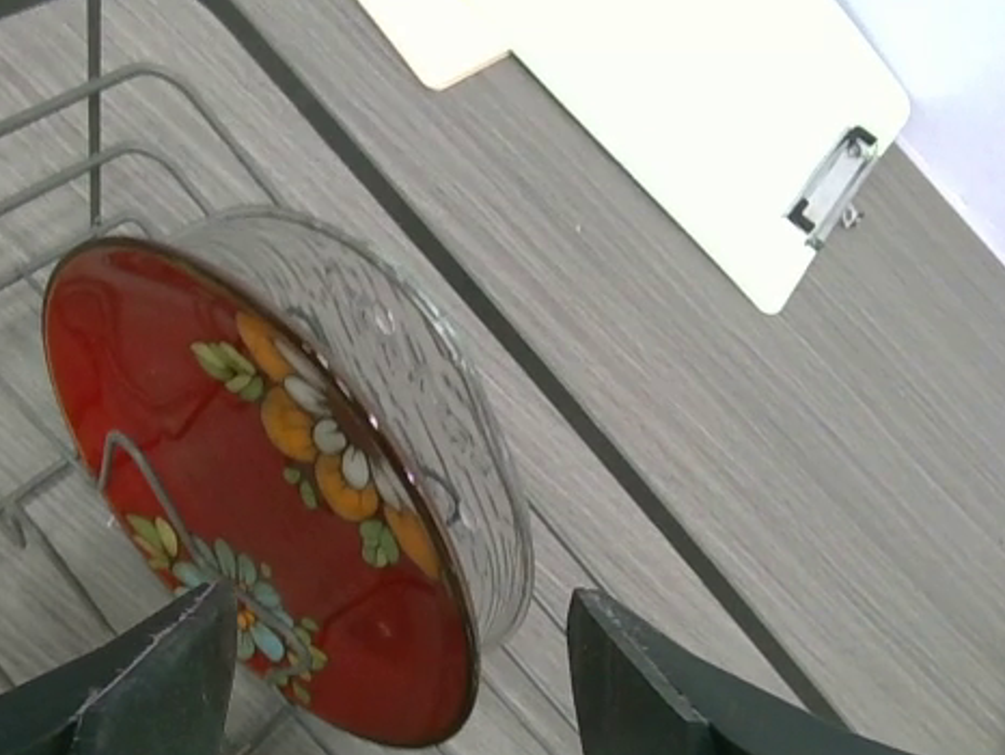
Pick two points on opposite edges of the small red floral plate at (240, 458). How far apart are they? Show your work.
Actual span ≈ 14.7 cm
Edges: (60, 260), (461, 723)
Apparent span = √((461 - 60)² + (723 - 260)²) = 613 px
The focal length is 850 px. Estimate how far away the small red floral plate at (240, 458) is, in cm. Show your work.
Distance from the camera = focal length × actual span / apparent span = 850 × 14.7 / 613 = 20.4 cm
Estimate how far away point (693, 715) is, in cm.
8.7
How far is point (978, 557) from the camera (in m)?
0.47
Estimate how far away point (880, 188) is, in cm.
52.7
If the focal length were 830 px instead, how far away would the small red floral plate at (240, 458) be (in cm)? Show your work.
Distance from the camera = focal length × actual span / apparent span = 830 × 14.7 / 613 = 19.9 cm
